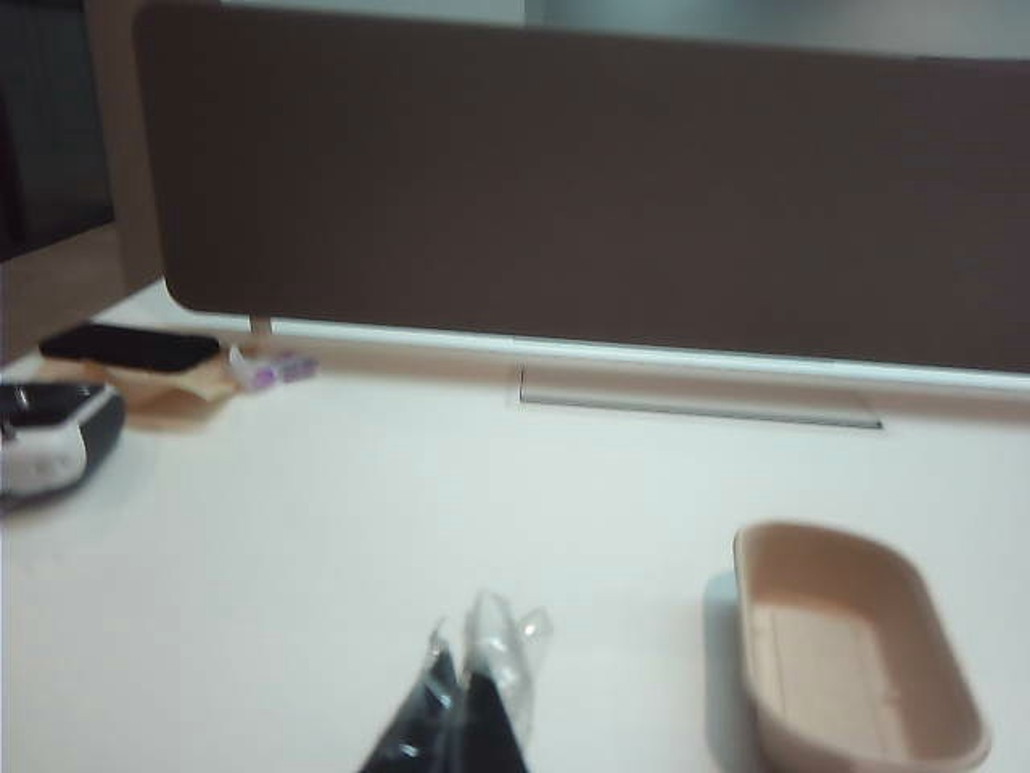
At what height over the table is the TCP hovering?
around 250 millimetres
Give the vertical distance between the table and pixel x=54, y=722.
around 0 millimetres
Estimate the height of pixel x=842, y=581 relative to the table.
around 23 millimetres
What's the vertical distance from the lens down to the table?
around 323 millimetres
